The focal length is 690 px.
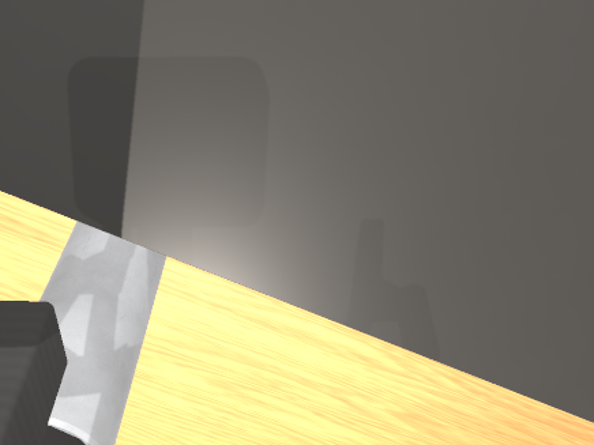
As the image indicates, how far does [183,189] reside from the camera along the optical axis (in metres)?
0.342

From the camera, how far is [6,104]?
1.040 feet

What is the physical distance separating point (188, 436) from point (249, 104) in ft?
4.231

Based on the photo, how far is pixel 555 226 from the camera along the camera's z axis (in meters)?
0.351

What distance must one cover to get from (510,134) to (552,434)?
129.3cm

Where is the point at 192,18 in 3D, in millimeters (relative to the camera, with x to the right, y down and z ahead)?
(-44, -86, 293)

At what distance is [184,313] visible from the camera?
126.4cm

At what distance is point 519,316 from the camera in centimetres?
38.7

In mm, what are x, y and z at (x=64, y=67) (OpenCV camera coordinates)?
(-104, -69, 306)

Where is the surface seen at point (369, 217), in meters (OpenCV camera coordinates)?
(0.037, -0.003, 0.350)

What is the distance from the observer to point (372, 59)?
30.2cm

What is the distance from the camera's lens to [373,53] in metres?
0.301

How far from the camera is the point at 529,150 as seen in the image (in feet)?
1.072

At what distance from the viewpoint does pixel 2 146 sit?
330 millimetres
